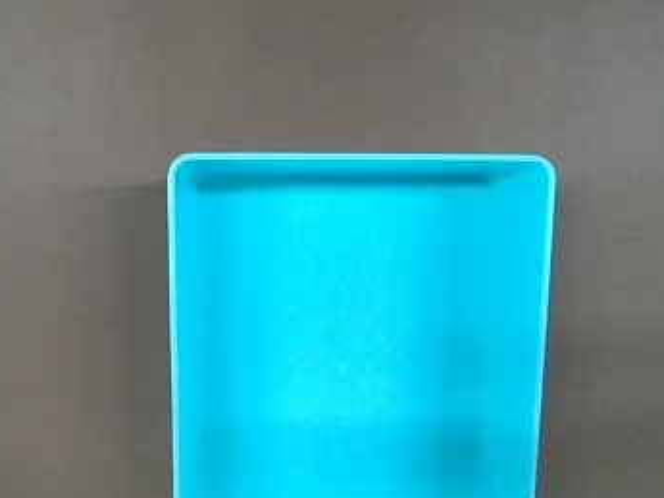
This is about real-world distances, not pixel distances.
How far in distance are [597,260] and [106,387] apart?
1.280 feet

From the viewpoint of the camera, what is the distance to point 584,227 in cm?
58.7

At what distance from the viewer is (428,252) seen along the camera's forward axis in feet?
1.89

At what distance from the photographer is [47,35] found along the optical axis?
54.0 centimetres

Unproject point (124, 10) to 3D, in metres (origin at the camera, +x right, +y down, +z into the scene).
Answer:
(-0.152, -0.173, 0.544)

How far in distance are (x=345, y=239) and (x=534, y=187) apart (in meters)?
0.14

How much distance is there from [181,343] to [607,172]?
34.2cm

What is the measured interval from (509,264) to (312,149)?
0.541 feet

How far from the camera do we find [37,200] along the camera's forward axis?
547 millimetres

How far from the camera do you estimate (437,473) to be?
587mm

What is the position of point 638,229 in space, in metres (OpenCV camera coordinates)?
(0.231, -0.013, 0.591)

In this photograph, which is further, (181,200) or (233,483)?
(233,483)

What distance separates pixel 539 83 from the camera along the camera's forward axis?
0.58 meters

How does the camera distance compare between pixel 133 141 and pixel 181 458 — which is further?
pixel 133 141

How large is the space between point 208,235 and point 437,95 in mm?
199

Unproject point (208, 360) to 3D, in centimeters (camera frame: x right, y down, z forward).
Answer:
(-9.5, 8.6, 56.5)

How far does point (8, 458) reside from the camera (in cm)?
55.7

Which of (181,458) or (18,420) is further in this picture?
(18,420)

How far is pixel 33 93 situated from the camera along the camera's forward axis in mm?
542

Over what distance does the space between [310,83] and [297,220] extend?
101mm

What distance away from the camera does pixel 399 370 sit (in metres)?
0.58
